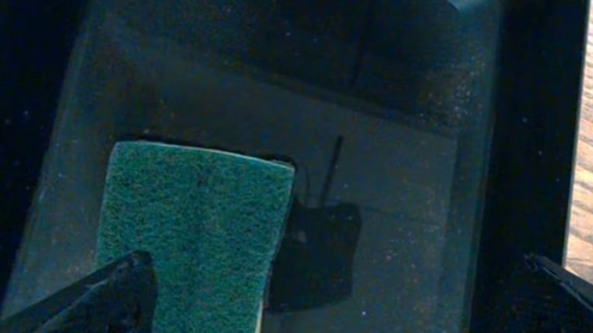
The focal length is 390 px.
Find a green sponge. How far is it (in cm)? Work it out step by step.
Position in the image: (197, 200)
Edges: (98, 239), (269, 262)
Apparent span = √((269 − 98)² + (262 − 239)²) = 173 px
True span ≈ 5.1 cm
Depth = focal length × true span ÷ apparent span = 390 × 5.1 ÷ 173 = 11.5 cm
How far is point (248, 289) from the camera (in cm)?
12.3
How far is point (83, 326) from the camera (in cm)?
6.5
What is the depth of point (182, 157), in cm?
12.1
